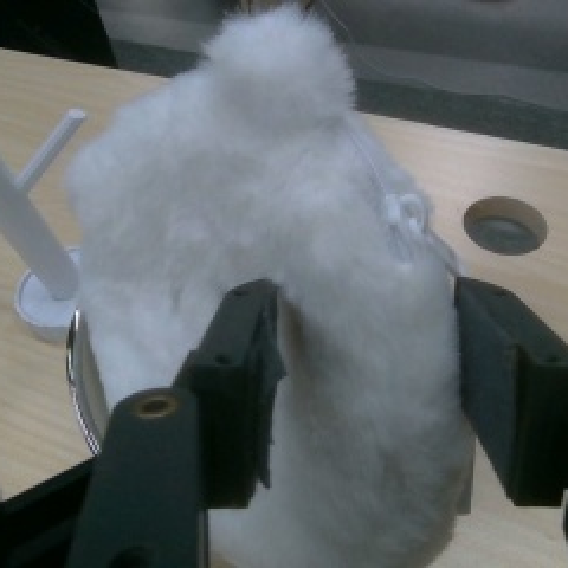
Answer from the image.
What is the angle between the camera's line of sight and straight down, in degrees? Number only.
38
